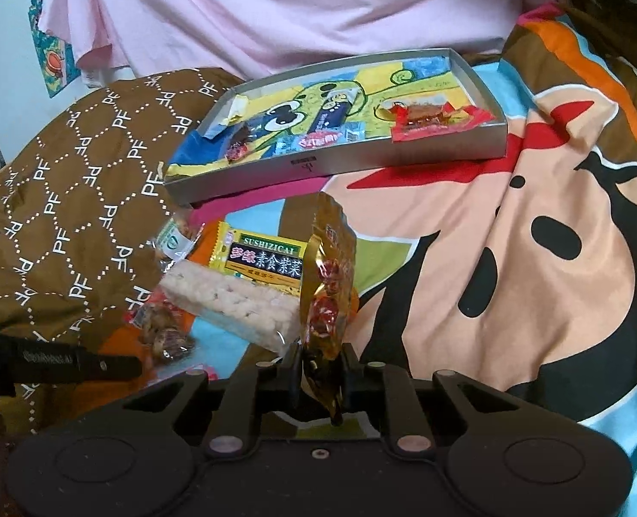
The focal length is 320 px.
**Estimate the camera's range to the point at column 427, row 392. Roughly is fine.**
81 millimetres

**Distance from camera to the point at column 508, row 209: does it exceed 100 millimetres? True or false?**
true

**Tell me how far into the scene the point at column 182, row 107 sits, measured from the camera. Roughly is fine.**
409 millimetres

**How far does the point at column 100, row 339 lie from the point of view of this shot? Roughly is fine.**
240 millimetres

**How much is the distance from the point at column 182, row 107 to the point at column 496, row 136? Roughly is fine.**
414 millimetres

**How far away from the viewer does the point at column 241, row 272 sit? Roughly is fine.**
266 millimetres

